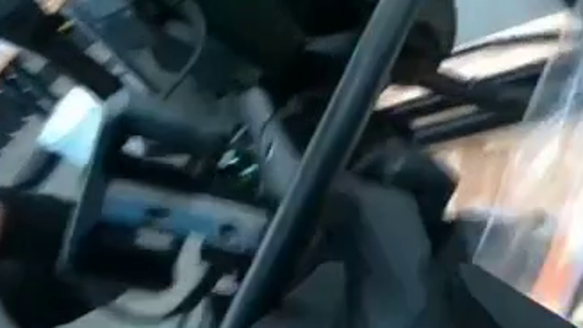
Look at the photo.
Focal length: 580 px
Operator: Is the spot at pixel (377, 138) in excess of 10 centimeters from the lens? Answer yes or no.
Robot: Yes
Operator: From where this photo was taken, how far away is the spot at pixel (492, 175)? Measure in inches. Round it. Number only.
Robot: 23
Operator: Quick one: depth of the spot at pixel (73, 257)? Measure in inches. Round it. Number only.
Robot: 6
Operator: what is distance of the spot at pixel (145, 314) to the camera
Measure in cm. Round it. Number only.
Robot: 17
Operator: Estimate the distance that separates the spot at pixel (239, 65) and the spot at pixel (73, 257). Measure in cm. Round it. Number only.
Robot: 10
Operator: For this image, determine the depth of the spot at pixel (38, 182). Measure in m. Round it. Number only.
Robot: 3.37
